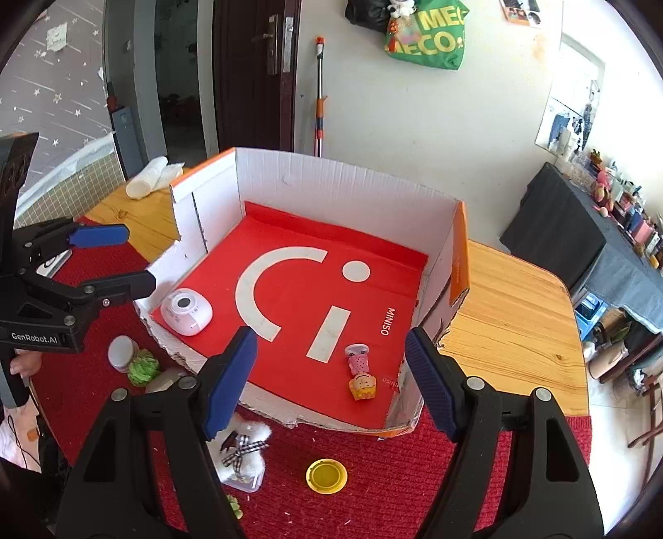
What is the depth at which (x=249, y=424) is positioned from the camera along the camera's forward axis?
15.2 cm

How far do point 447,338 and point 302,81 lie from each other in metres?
1.326

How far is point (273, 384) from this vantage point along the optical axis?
19.6 centimetres

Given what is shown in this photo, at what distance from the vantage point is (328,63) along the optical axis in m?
0.973

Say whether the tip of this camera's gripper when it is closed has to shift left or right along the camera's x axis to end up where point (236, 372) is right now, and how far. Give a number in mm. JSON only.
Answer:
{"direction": "left", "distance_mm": 36}

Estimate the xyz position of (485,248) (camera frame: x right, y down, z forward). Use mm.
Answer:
(254, -26, 361)

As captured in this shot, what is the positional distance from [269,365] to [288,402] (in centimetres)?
3.9

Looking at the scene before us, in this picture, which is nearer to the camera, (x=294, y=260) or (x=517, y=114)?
(x=294, y=260)

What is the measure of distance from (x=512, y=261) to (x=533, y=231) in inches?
33.87

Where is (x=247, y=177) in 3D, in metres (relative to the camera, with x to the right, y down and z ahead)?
(-0.108, -0.114, 0.309)

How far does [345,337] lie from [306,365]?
46mm

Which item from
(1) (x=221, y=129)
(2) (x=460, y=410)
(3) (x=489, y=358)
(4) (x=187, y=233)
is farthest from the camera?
(1) (x=221, y=129)

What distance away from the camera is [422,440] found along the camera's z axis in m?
0.168

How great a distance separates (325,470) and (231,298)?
19.1cm

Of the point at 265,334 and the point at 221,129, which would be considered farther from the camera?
the point at 221,129

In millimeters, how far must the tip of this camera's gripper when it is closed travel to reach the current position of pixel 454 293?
88

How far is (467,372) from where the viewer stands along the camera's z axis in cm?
21.8

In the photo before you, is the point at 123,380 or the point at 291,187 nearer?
the point at 123,380

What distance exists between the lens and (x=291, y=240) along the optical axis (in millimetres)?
327

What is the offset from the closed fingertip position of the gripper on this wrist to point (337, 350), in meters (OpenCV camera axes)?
(0.006, 0.042, 0.095)

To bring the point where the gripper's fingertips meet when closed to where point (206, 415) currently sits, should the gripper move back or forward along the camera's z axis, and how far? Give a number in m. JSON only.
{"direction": "back", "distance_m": 0.069}

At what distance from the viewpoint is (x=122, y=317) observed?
222 millimetres

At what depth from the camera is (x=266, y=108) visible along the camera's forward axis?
0.903 metres

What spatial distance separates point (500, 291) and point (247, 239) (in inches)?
13.95

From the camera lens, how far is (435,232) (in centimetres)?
26.0

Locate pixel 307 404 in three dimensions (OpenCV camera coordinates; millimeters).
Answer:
(-18, 113, 185)

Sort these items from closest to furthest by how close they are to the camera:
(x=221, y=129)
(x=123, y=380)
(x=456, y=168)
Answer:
(x=123, y=380)
(x=456, y=168)
(x=221, y=129)
